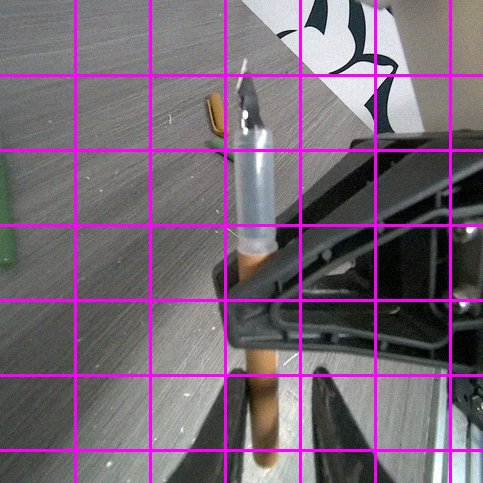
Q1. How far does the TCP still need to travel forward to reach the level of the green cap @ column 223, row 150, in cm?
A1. around 24.4 cm

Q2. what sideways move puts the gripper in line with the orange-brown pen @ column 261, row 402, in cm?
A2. left: 0.4 cm

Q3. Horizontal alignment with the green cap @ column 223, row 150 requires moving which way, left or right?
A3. left

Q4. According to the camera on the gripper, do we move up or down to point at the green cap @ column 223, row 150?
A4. up

